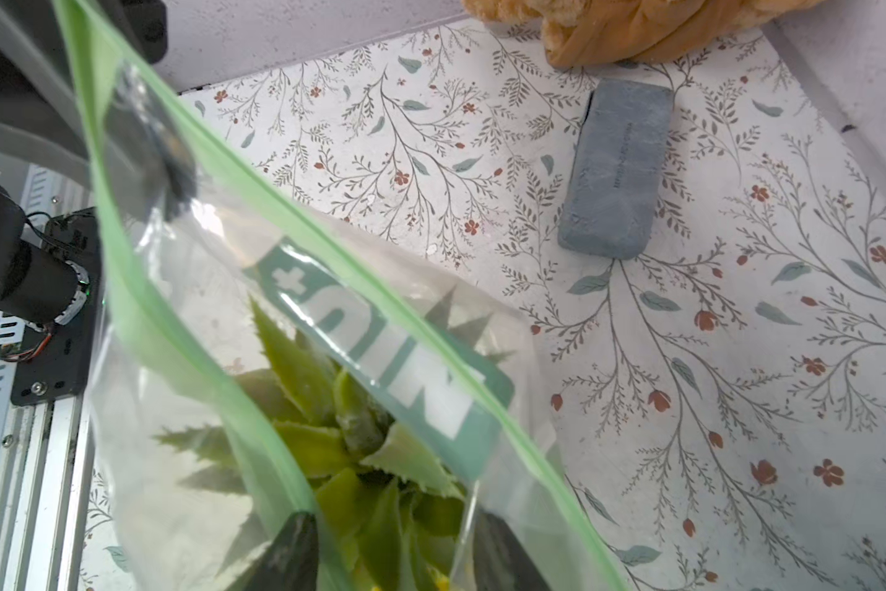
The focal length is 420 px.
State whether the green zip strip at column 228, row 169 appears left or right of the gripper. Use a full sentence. For alignment with the green zip strip at column 228, row 169, the direction of travel is left.
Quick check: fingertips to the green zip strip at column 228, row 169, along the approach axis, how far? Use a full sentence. Moving straight along its axis, the tool tip reaches the level of the green zip strip at column 228, row 169 after 0.023 m.
